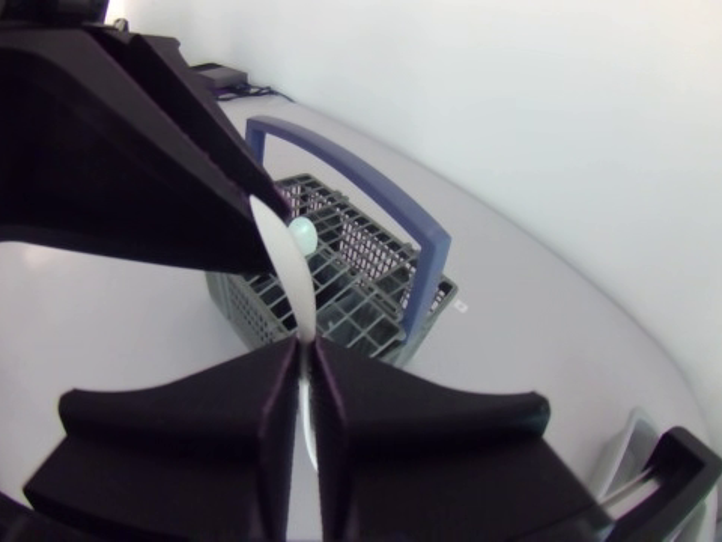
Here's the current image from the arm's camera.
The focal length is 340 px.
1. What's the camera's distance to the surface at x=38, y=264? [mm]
339
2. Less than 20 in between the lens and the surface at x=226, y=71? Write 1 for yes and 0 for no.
0
